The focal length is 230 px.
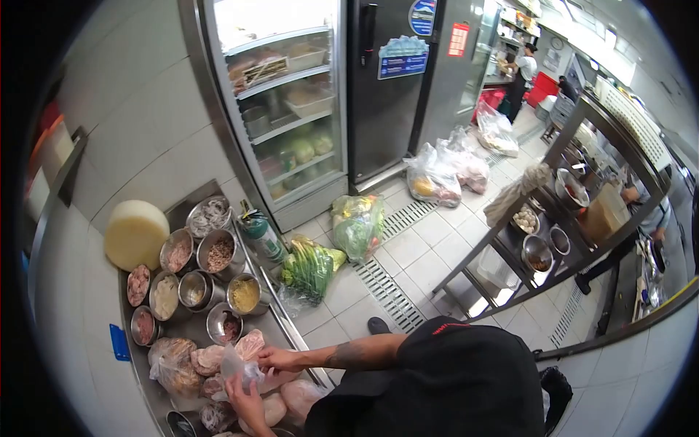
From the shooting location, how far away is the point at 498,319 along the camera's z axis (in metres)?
1.43

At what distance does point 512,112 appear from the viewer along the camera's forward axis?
3.06m

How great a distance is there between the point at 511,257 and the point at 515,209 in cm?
24.7

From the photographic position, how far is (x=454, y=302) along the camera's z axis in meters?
1.39

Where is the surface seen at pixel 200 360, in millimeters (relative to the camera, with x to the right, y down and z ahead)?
(-524, 427, 462)

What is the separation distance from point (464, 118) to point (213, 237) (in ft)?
8.95

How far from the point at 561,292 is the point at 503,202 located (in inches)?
67.56

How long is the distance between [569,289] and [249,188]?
2.72 metres

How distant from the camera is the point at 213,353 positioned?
19.65 inches

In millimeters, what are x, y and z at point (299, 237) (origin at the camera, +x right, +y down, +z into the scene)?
(-479, 91, 1536)

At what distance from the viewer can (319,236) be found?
1.75 meters

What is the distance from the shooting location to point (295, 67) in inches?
35.69

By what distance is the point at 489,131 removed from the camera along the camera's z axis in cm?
250.9

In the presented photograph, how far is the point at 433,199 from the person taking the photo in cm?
195.9

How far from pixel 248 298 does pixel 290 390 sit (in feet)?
1.07

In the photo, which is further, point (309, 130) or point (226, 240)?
point (309, 130)

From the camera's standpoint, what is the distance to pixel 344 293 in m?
1.53

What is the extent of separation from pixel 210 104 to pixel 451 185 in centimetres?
193.9

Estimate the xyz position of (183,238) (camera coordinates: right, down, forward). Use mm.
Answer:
(-824, 64, 760)
